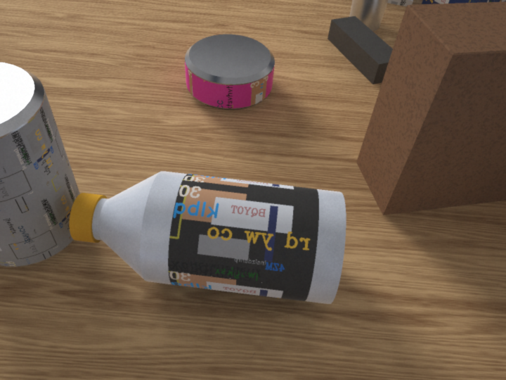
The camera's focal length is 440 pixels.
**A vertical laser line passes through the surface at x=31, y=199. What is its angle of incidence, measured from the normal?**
approximately 90°

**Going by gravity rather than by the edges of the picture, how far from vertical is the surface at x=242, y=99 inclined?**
approximately 0°

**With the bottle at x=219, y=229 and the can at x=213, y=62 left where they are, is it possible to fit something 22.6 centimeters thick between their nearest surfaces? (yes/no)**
no

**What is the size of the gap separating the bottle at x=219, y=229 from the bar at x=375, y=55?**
approximately 21.1 centimeters

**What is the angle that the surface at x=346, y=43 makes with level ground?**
approximately 90°

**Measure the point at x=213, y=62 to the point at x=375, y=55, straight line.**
approximately 17.1 centimeters

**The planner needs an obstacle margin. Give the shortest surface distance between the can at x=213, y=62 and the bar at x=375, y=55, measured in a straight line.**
approximately 10.1 centimeters

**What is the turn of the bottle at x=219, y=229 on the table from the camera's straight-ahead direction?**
approximately 88°

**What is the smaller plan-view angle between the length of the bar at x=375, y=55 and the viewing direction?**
approximately 26°

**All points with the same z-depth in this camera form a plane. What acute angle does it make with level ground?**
approximately 43°

